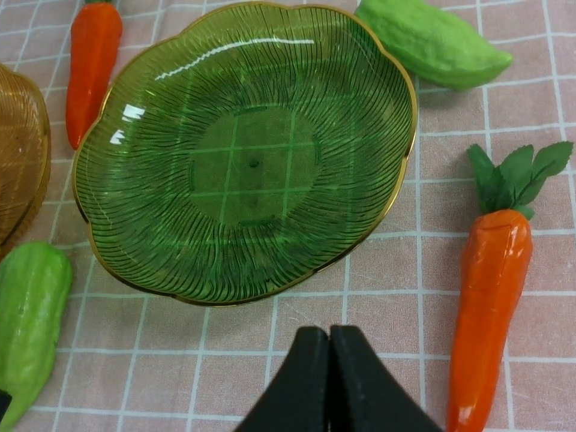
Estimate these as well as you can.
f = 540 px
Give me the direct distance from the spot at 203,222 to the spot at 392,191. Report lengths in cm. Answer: 15.0 cm
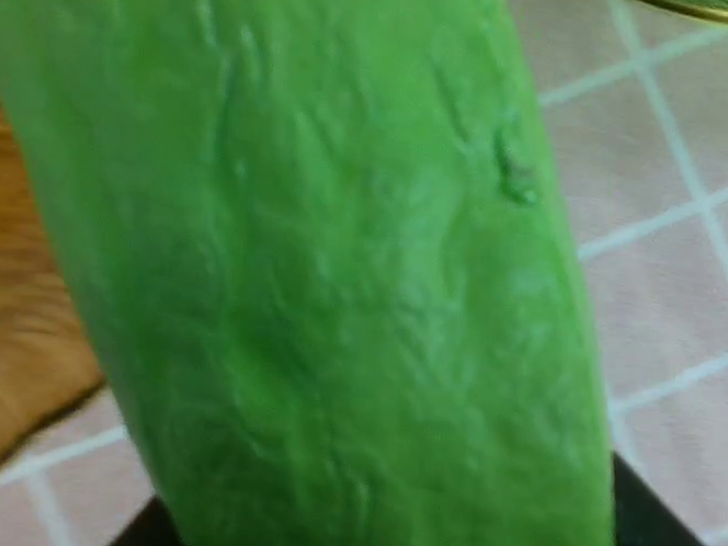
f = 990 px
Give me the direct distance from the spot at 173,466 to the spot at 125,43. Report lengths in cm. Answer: 3.2 cm
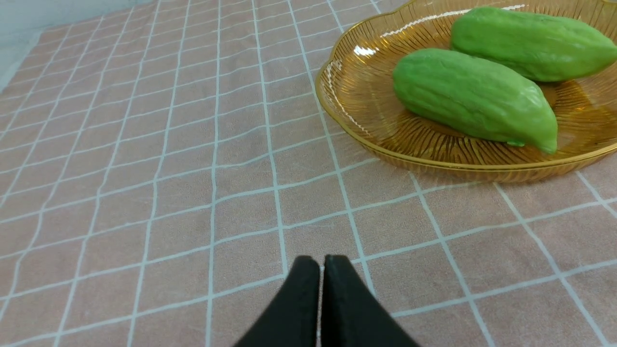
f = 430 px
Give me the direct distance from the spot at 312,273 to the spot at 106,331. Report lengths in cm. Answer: 21.3 cm
